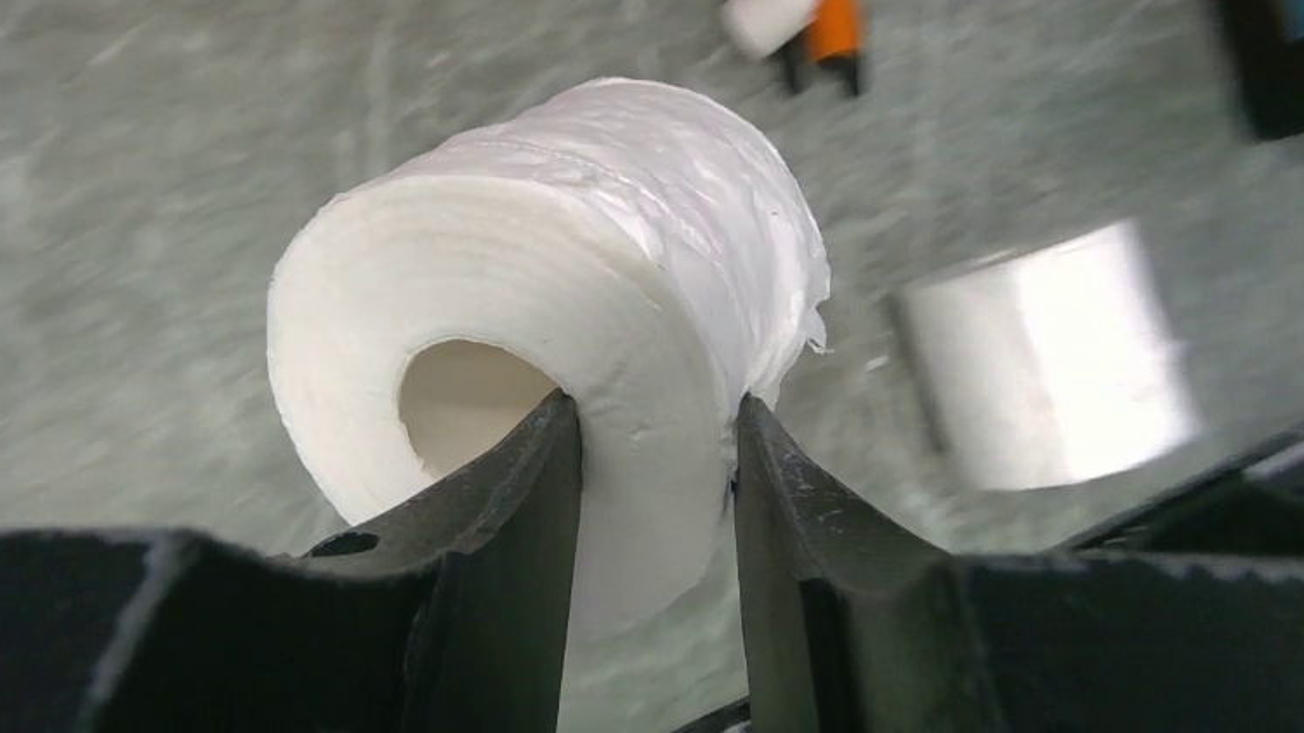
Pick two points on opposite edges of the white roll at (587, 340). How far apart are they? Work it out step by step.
Actual size ≈ 8.0 cm
Opposite edges: (326, 205), (733, 416)
Apparent size = sqrt((733 - 326)^2 + (416 - 205)^2) = 458 px
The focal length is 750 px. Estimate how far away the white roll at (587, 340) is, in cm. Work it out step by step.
Distance from the camera = focal length * actual size / apparent size = 750 * 8.0 / 458 = 13.1 cm
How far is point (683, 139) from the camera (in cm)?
17.1
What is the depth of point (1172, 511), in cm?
47.1
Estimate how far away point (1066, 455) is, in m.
0.323
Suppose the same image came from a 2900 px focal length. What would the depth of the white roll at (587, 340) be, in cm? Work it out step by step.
Distance from the camera = focal length * actual size / apparent size = 2900 * 8.0 / 458 = 50.7 cm
